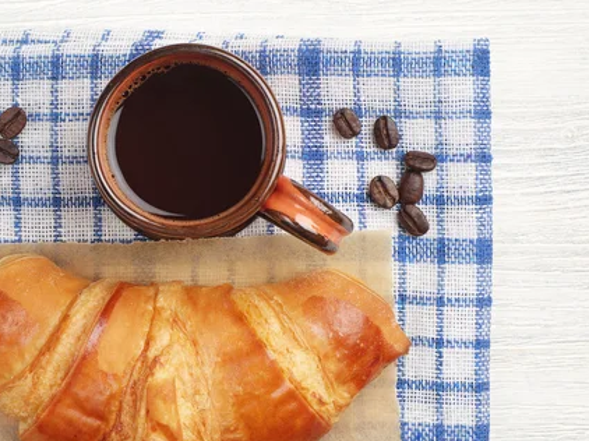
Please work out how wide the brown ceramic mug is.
approximately 7.0 centimeters
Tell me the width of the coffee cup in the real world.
approximately 7.7 centimeters
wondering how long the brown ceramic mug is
approximately 10.7 centimeters
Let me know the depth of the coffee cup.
approximately 48.7 centimeters
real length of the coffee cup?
approximately 10.9 centimeters
